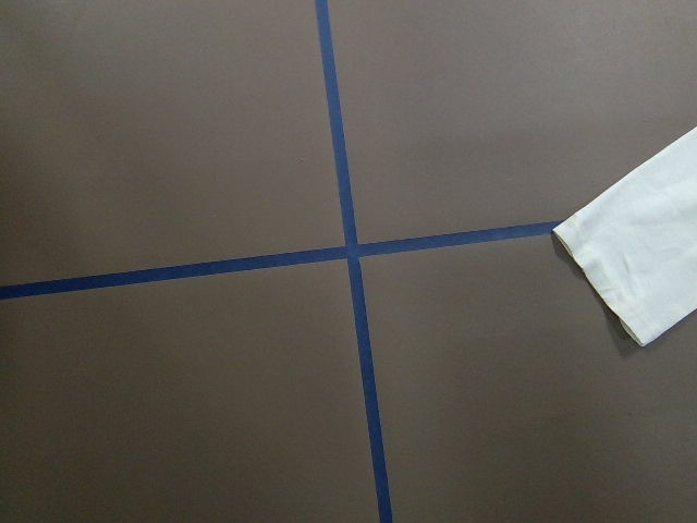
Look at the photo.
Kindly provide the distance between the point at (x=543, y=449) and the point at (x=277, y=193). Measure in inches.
About 11.7 in
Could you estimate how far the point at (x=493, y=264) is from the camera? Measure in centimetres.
About 41.2 cm
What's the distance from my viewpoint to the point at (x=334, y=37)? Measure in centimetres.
About 42.1 cm
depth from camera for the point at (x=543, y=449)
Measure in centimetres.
About 40.4 cm
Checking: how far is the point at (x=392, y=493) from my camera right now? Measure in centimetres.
About 40.1 cm
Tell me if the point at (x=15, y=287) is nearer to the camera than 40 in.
Yep
